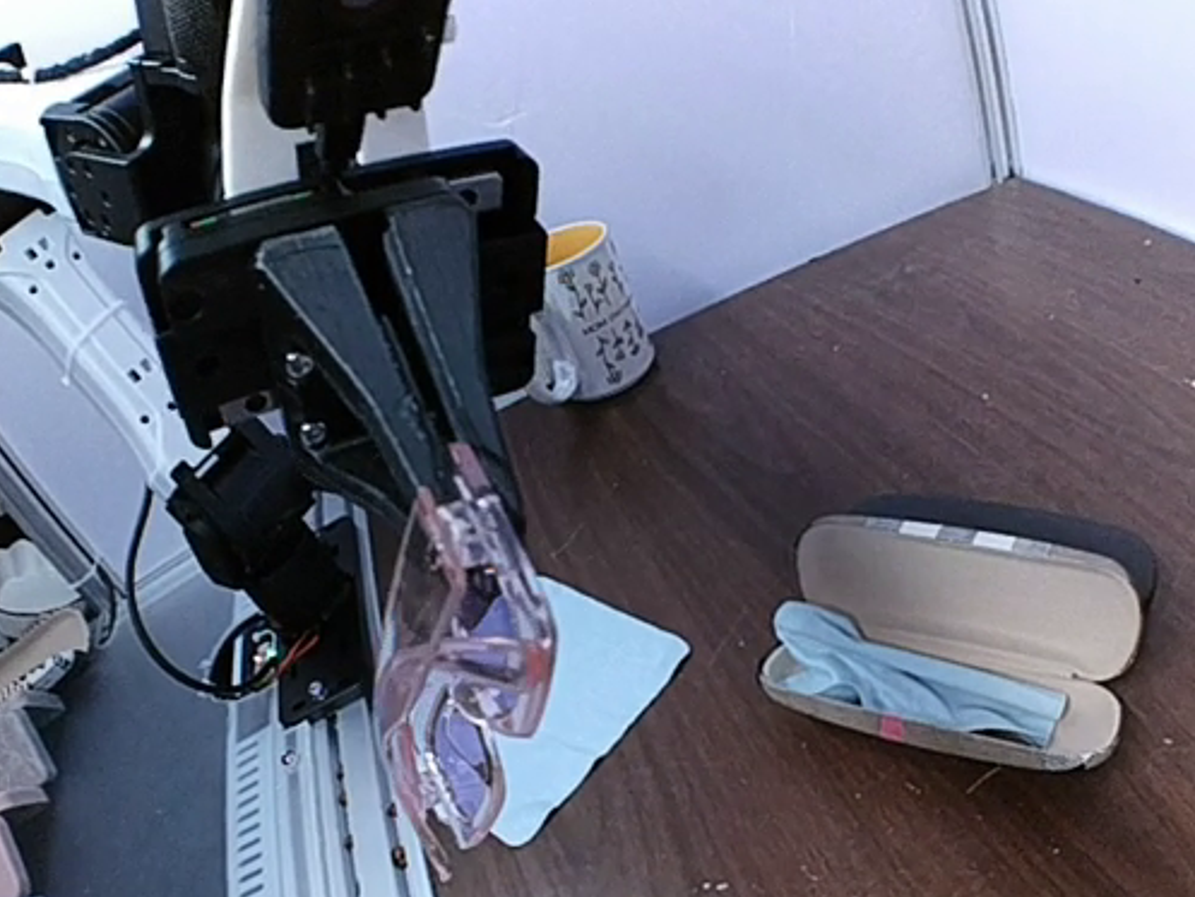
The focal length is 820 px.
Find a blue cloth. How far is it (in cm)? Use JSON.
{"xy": [941, 693], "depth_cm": 33.9}
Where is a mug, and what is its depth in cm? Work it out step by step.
Location: (595, 345)
Edges: (590, 401), (603, 225)
Apparent size = sqrt((603 - 590)**2 + (401 - 225)**2) = 176 px
Actual size ~ 13.3 cm
Distance = focal length * actual size / apparent size = 820 * 13.3 / 176 = 62.0 cm
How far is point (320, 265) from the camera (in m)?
0.148
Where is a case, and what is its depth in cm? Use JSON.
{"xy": [1023, 607], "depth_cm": 31.9}
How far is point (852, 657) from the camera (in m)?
0.357
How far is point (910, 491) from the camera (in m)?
0.451
